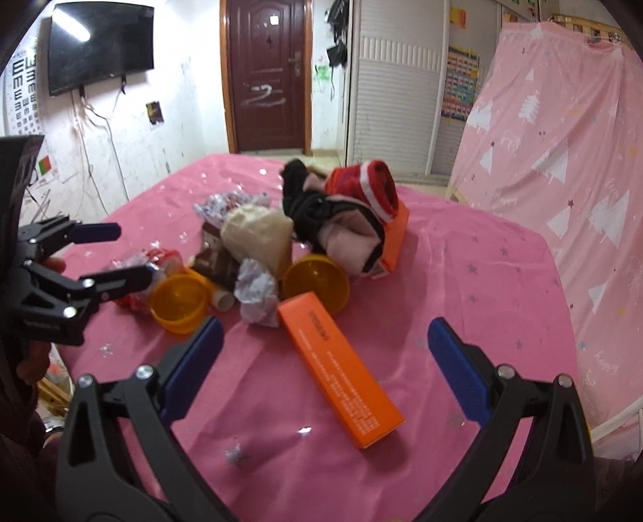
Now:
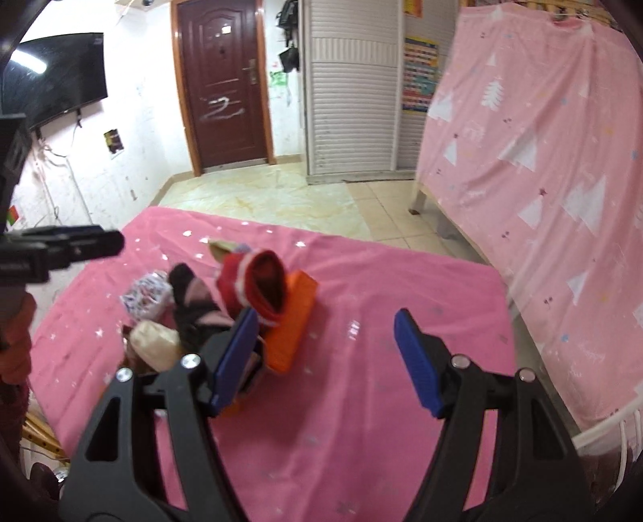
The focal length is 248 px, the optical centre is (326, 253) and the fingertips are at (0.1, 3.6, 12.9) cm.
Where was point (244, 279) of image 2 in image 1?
[368, 175]
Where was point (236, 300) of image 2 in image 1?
[360, 190]
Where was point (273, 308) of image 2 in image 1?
[391, 205]
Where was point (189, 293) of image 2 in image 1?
[307, 182]
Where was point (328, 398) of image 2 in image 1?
[430, 303]
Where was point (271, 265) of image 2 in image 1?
[384, 174]
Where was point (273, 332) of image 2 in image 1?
[387, 229]
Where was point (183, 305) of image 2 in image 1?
[302, 191]
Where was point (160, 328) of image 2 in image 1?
[272, 207]
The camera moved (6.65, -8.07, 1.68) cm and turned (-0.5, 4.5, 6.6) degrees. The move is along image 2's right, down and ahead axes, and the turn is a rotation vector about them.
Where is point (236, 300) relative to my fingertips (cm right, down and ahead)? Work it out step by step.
Same point in image 1: (360, 190)
Lens distortion: small
With the camera's turn undone = (360, 190) rotated by (0.5, -4.5, -6.6) degrees = (333, 186)
Parallax in y = 186 - 300 = -114 px
Pixels from centre = 186 - 253 = -67 px
Depth = (focal length * move down - pixels from centre * move ahead) / parallax = (248 * (-8.07) - (-67) * 1.68) / (-114) = (-2001.36 - (-112.56)) / (-114) = -1888.8 / (-114) = 16.6 cm
Right of the camera ~ -6.4 cm
Down from the camera ~ 3.3 cm
Offset = (right, down, depth) - fingertips = (-6.4, 3.3, 16.6) - (0.1, 3.6, 12.9) = (-6.5, -0.3, 3.7) cm
Would closing now pinch that exact spot? no
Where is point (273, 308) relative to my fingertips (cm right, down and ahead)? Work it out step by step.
Same point in image 1: (391, 205)
Lens distortion: small
With the camera's turn undone = (391, 205) rotated by (0.5, -4.5, -6.6) degrees = (365, 198)
Parallax in y = 198 - 308 = -110 px
Pixels from centre = 198 - 253 = -55 px
Depth = (focal length * move down - pixels from centre * move ahead) / parallax = (248 * (-8.07) - (-55) * 1.68) / (-110) = (-2001.36 - (-92.4)) / (-110) = -1908.96 / (-110) = 17.4 cm
Right of the camera ~ -3.8 cm
Down from the camera ~ 4.0 cm
Offset = (right, down, depth) - fingertips = (-3.8, 4.0, 17.4) - (0.1, 3.6, 12.9) = (-3.9, 0.4, 4.5) cm
Would closing now pinch that exact spot? no
